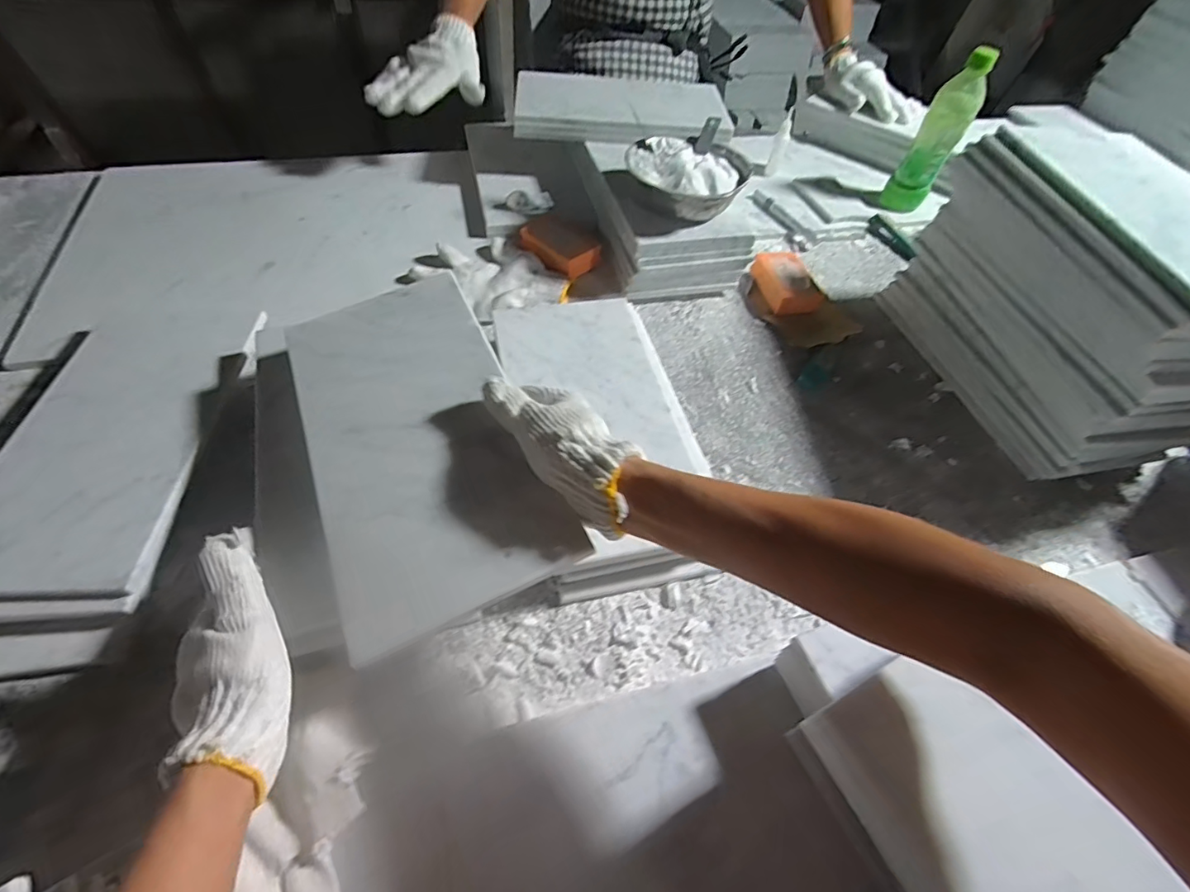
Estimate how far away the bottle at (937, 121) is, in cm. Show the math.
Opposite edges: (992, 46), (890, 211)
Actual span ≈ 28.9 cm
Span in the image = √((992 − 890)² + (211 − 46)²) = 194 px
Focal length ≈ 520 px
Distance = focal length × actual span ÷ span in the image = 520 × 28.9 ÷ 194 = 77.5 cm
